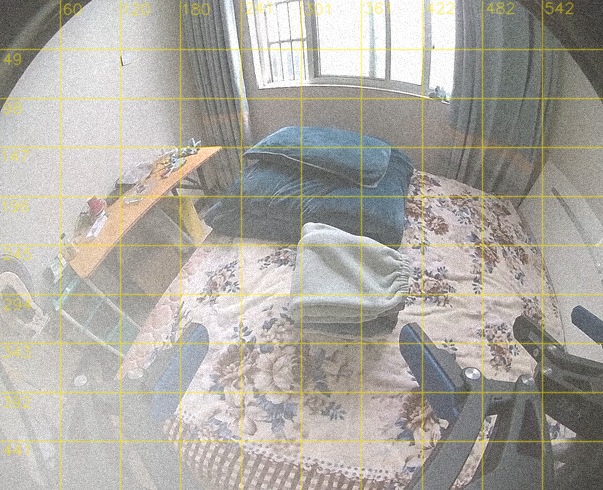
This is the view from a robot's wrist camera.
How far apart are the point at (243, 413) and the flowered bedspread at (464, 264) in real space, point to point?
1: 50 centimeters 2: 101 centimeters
2
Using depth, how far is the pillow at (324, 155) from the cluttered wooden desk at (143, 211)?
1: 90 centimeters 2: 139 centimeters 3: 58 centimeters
1
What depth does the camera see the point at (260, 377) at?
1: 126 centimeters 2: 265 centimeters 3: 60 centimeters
3
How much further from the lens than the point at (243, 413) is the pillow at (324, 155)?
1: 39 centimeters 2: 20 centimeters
1
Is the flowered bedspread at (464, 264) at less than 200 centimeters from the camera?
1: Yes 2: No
1
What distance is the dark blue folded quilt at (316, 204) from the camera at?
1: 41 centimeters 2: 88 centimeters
2
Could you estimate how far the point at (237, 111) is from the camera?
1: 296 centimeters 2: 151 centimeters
2
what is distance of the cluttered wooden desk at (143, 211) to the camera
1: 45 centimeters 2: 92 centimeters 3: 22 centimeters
2
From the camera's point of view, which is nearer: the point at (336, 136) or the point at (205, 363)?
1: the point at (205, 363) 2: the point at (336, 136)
1
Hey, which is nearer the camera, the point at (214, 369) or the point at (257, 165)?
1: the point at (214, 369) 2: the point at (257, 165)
1
